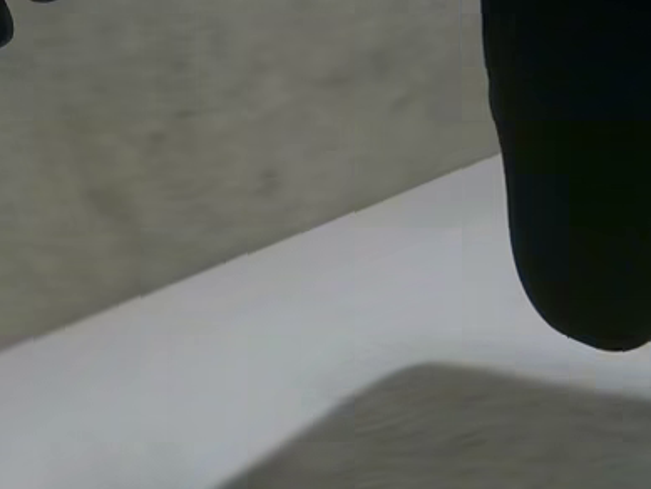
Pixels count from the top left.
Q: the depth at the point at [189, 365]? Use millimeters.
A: Estimated at 486 mm.
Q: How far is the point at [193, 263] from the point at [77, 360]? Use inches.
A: Around 7.3 in, point to point.
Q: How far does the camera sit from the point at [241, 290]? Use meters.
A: Close to 0.616 m.
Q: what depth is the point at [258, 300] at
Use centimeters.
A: I'd say 58.2 cm.
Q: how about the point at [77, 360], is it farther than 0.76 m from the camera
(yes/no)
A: no
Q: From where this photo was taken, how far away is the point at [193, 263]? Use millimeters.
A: That's 700 mm.
